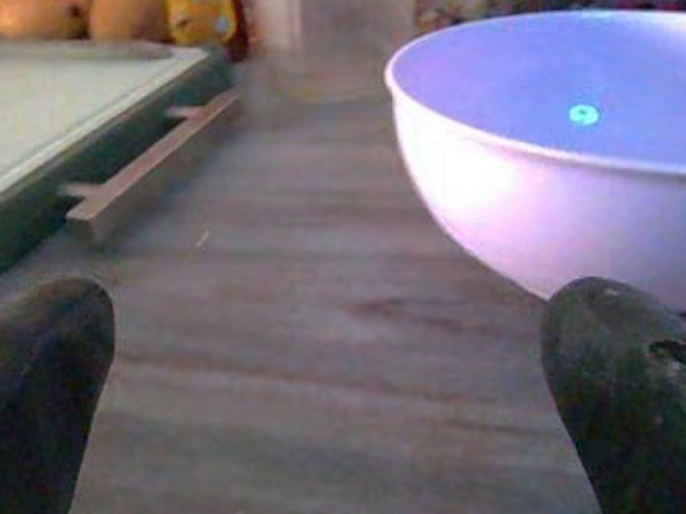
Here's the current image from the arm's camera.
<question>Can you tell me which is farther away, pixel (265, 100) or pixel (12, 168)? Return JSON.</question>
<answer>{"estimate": "pixel (265, 100)"}</answer>
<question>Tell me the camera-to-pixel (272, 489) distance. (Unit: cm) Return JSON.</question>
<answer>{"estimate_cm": 15.0}</answer>
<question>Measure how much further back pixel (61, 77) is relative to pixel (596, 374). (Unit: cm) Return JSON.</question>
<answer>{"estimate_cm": 27.4}</answer>
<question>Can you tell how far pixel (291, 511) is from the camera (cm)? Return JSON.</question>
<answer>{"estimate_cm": 14.6}</answer>
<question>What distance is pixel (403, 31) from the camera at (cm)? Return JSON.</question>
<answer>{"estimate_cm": 36.7}</answer>
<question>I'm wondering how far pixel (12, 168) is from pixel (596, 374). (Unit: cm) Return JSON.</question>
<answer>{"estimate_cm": 23.6}</answer>
